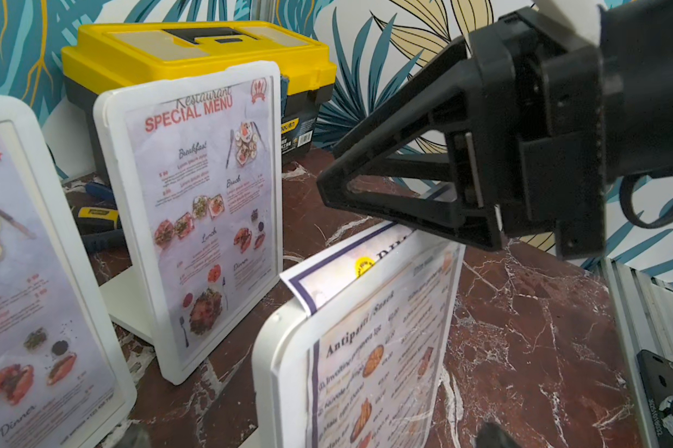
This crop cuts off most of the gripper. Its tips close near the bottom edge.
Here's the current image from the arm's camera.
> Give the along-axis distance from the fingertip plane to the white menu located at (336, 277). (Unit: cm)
4.4
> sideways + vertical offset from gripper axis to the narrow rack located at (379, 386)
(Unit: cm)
3.3 to the right / 5.7 down
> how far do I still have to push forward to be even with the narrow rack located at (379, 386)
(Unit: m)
0.067
